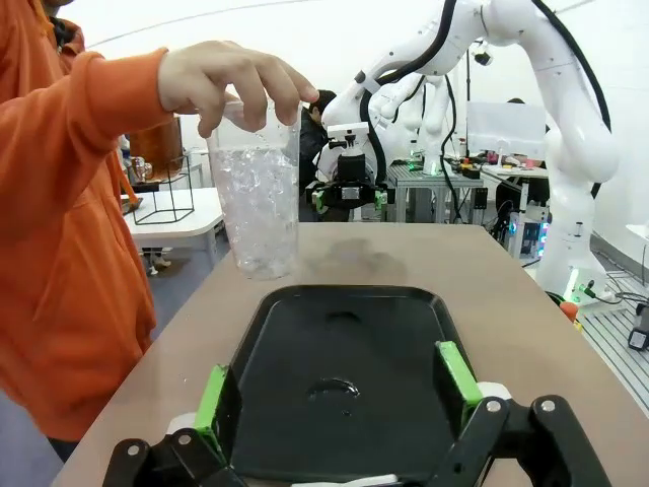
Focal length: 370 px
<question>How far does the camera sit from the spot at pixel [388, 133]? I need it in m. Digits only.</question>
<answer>0.759</answer>
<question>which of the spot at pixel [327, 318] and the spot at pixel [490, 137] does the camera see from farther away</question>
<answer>spot at pixel [490, 137]</answer>
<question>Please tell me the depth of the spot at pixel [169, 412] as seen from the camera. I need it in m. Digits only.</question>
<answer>0.334</answer>
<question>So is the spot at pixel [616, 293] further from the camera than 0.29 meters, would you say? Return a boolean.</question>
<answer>True</answer>
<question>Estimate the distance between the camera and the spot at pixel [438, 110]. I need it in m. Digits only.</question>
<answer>2.229</answer>
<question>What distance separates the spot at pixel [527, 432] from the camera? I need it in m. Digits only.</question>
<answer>0.095</answer>
